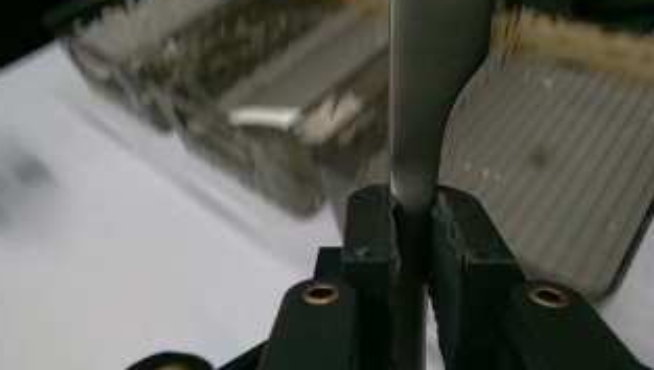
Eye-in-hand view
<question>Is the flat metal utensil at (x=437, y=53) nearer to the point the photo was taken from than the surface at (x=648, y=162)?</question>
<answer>Yes.</answer>
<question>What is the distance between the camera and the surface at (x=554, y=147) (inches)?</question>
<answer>12.0 inches.</answer>
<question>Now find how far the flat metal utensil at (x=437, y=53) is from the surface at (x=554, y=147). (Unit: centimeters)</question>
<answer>26.3 centimeters.</answer>
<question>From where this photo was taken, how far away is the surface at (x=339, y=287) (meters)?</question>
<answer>0.070 meters.</answer>
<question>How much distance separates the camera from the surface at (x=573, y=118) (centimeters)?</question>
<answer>31.9 centimeters.</answer>
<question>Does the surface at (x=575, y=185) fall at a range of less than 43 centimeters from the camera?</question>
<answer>Yes.</answer>
